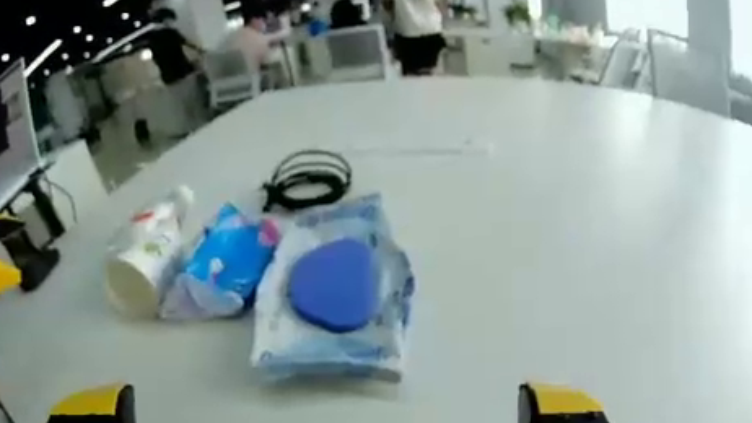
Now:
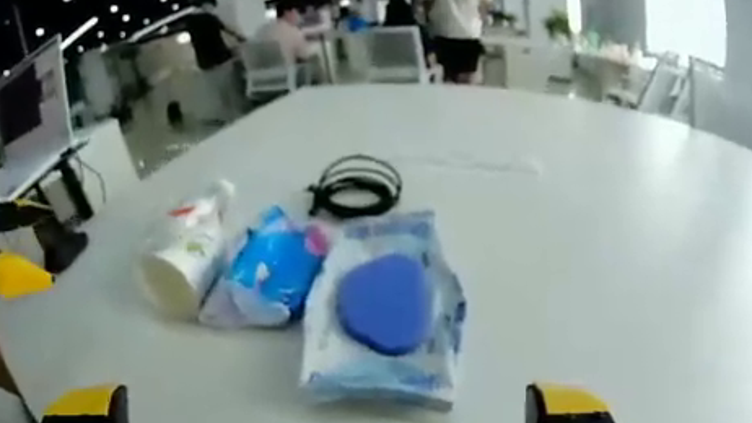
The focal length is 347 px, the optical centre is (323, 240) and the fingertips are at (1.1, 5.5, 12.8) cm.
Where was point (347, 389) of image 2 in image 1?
[296, 365]
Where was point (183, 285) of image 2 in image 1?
[143, 284]
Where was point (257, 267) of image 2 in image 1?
[212, 261]
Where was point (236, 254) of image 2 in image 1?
[194, 253]
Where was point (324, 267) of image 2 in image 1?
[275, 256]
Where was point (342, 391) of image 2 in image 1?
[292, 368]
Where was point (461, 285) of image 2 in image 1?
[409, 261]
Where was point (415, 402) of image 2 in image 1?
[363, 373]
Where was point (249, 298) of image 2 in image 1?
[204, 290]
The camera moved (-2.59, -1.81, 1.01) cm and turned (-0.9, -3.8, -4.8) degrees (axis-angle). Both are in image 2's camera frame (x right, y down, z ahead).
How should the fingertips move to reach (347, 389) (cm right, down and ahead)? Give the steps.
Same point in image 1: (296, 365)
Lens distortion: too large to triangulate
Depth by eye ≈ 20.2 cm
Right of the camera ≈ 1.5 cm
Down from the camera ≈ 9.4 cm
Offset = (right, down, depth) − fingertips = (1.5, 9.4, 20.2) − (1.1, 5.5, 12.8) = (0.4, 3.9, 7.4) cm
Between the fingers? no
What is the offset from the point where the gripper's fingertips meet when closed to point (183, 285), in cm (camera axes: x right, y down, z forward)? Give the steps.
Same point in image 1: (143, 284)
Lens distortion: noticeable, but triangulation still works here
Without the rotation = (143, 284) rotated by (0.9, 3.8, 4.8) degrees = (169, 263)
Shift in y = 263 − 285 = -22 px
Pixels from centre = 263 − 240 = 23 px
Depth = (focal length × move down − pixels from centre × move ahead) ÷ shift = (347 × (-1.81) − 23 × 1.01) ÷ (-22) = (-628.07 − 23.23) ÷ (-22) = -651.3 ÷ (-22) = 29.6 cm
Right of the camera ≈ -12.8 cm
Down from the camera ≈ 4.1 cm
Offset = (right, down, depth) − fingertips = (-12.8, 4.1, 29.6) − (1.1, 5.5, 12.8) = (-13.9, -1.4, 16.8) cm
Between the fingers? no
